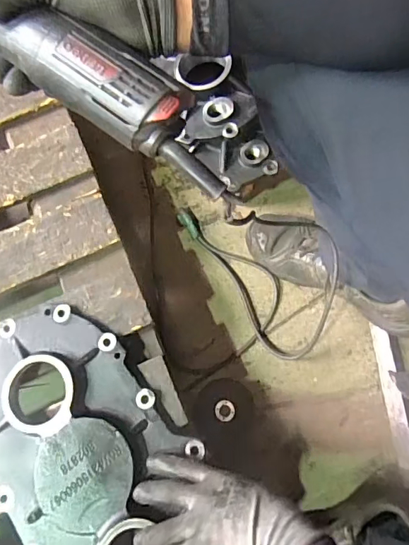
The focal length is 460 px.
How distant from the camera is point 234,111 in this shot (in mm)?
647

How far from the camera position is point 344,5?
0.974 feet

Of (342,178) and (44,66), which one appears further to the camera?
(342,178)

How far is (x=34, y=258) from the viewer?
63.9 cm

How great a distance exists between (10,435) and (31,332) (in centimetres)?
11.9

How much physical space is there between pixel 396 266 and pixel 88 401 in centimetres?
40.0

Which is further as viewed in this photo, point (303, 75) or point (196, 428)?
point (196, 428)

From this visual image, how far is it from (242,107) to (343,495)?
566 millimetres

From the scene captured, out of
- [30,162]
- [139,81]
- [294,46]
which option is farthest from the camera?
[30,162]

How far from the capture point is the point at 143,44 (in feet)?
1.01

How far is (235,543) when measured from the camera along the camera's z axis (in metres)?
0.48

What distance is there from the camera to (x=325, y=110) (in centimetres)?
36.9

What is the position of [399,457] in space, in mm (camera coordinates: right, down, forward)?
(268, 246, 704)

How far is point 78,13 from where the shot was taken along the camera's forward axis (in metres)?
0.28

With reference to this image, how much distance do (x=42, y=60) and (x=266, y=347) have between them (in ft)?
1.85

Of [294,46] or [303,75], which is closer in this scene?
[294,46]

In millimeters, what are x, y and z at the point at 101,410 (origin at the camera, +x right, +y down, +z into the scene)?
(-130, 163, 595)

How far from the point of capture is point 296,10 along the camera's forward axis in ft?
0.97

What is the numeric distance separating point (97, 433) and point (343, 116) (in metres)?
0.43

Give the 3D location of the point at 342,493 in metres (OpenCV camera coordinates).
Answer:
(0.188, 0.295, 0.705)

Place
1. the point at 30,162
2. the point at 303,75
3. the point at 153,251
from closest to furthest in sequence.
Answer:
the point at 303,75
the point at 30,162
the point at 153,251

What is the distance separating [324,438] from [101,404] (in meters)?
0.34

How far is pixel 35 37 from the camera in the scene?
287 mm
